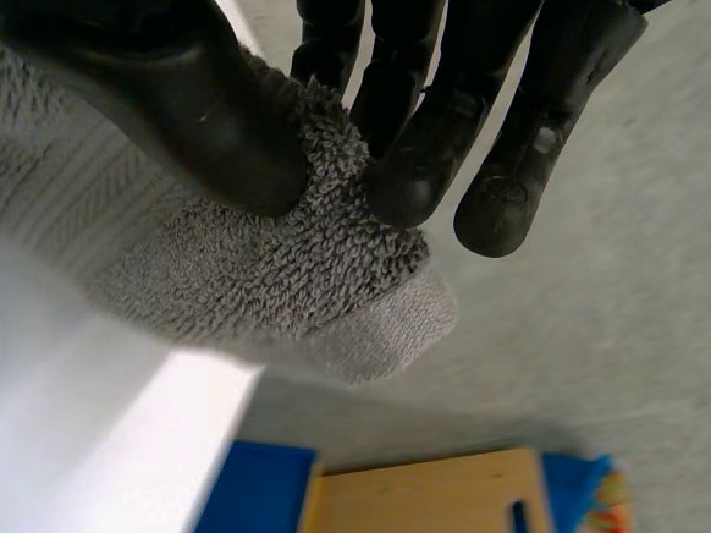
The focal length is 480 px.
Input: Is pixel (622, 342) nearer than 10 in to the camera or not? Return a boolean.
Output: false
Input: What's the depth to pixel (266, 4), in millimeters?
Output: 568
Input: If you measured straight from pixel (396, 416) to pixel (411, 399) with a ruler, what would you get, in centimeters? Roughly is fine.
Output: 5
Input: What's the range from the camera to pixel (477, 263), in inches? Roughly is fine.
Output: 28
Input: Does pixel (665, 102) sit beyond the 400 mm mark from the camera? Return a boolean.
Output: true
